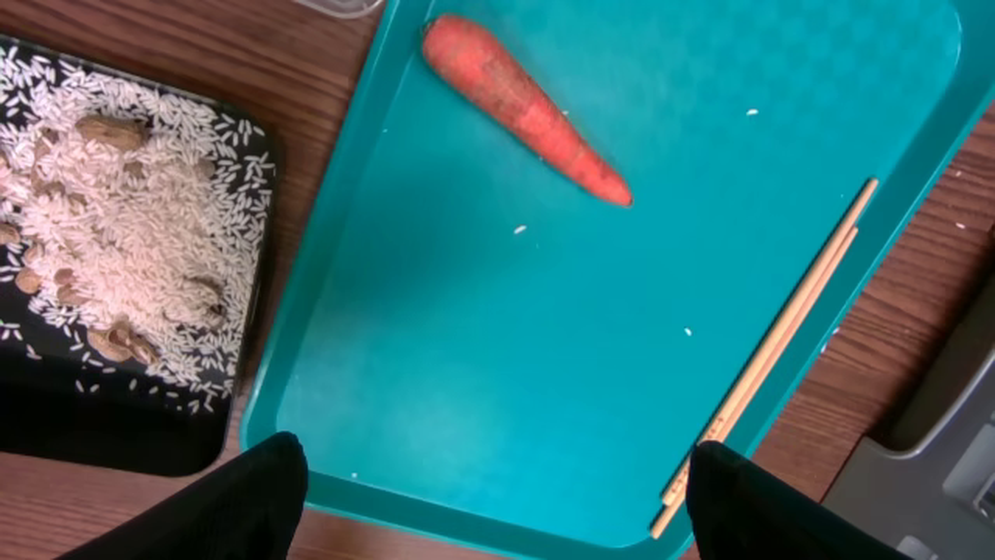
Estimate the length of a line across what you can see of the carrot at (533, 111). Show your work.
Real size ≈ 2.3 cm
Edges: (511, 133), (548, 97)
Size in pixels = √((548 - 511)² + (133 - 97)²) = 52 px
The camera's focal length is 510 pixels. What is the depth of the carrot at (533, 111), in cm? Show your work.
Distance = focal length · real size / size in pixels = 510 · 2.3 / 52 = 22.6 cm
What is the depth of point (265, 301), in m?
0.27
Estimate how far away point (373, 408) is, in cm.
29.8
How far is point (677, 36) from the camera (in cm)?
25.1
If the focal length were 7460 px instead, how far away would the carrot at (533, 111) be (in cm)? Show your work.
Distance = focal length · real size / size in pixels = 7460 · 2.3 / 52 = 330.0 cm
